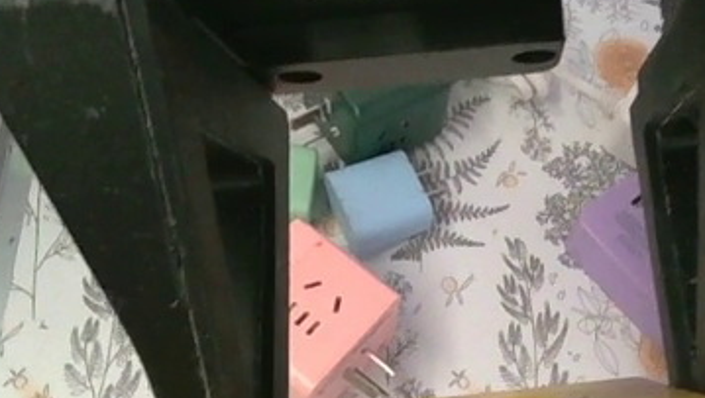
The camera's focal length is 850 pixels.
How far is the surface at [224, 306] from me, looking through this camera? Reply in plain English.
Seen from the camera, the surface at [224, 306] lies at a depth of 11.0 centimetres.
Camera distance of the surface at [537, 248]? Reply in plain English.
Seen from the camera, the surface at [537, 248] lies at a depth of 43.9 centimetres.
Is the surface at [448, 389] in excess of 51 centimetres from the lens?
No
